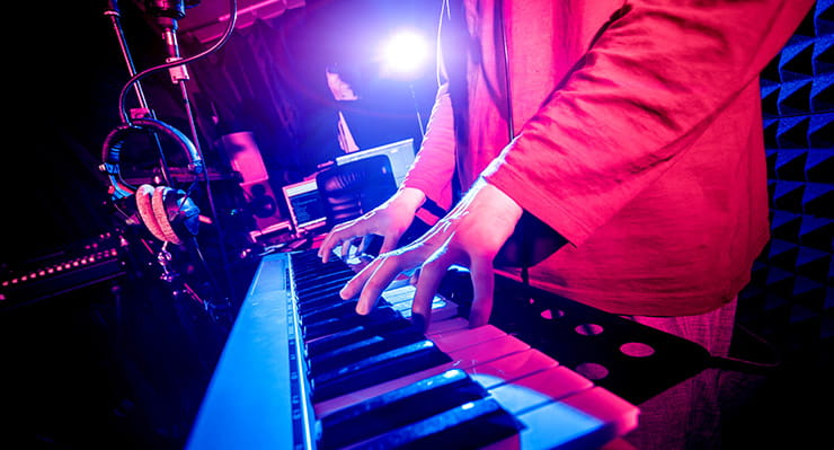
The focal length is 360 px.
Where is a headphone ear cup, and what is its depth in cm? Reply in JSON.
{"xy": [148, 211], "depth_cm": 47.3}
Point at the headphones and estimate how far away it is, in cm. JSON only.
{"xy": [149, 197], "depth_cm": 48.4}
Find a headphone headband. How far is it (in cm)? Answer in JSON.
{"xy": [140, 126], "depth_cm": 54.1}
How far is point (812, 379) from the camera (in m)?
0.672
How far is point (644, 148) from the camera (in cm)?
27.0
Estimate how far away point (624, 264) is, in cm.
38.6
